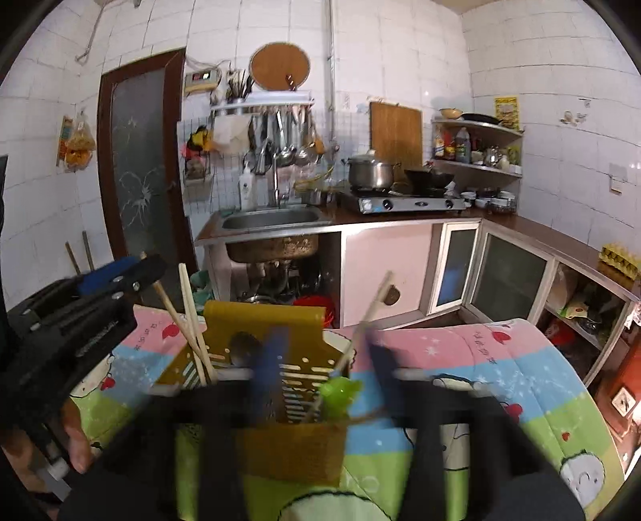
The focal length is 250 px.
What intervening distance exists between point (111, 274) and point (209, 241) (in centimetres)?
80.4

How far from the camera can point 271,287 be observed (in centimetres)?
143.1

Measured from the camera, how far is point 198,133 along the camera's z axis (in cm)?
102.0

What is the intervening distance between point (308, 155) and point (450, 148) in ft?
3.531

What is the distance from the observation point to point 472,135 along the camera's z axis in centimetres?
141.0

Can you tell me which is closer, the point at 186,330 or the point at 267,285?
the point at 186,330

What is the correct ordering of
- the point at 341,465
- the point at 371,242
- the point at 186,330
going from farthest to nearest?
the point at 371,242, the point at 186,330, the point at 341,465

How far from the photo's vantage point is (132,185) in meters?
1.164

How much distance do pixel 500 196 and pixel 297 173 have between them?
4.737ft

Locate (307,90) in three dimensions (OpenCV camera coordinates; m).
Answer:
(-0.083, -1.048, 1.234)

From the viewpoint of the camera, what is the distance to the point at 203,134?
3.370 feet

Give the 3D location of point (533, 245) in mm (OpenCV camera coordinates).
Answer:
(1069, -91, 905)

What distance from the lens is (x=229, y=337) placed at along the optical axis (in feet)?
0.643

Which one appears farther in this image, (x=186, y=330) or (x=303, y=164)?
(x=303, y=164)

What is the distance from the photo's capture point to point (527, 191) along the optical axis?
1.281 metres

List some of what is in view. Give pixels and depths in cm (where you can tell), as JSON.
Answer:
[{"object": "wooden stick", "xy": [372, 304]}, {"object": "metal spoon", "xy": [241, 348], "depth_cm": 19.4}, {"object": "green-handled utensil", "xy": [341, 394], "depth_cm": 11.2}, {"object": "cartoon-print cloth", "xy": [501, 384], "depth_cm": 24.4}, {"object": "red bucket", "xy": [317, 302]}, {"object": "mustard-yellow slotted utensil holder", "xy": [292, 453], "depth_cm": 13.8}]

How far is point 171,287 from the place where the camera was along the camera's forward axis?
4.860 feet

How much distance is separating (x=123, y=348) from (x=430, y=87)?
7.231 ft
